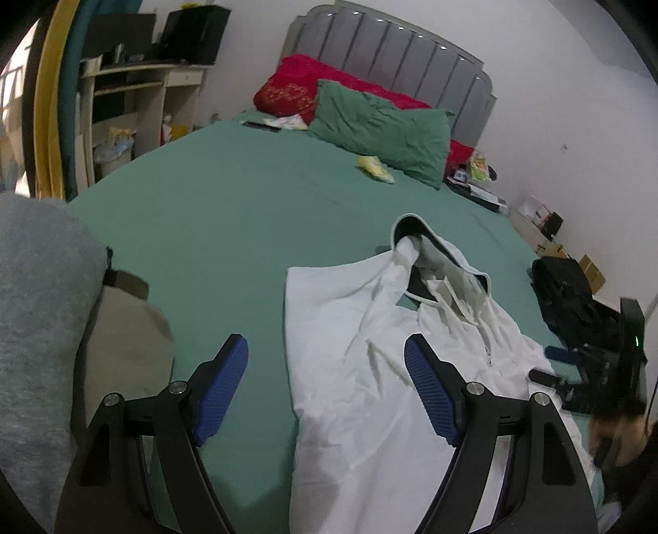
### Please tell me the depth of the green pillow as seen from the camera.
Along the camera's viewing axis, the green pillow is 0.900 m out.

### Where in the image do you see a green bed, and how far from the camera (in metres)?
(230, 214), 0.383 m

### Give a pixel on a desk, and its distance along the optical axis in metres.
(140, 99), 0.941 m

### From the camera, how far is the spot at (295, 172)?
In this image, the depth of the spot at (295, 172) is roughly 0.586 m.

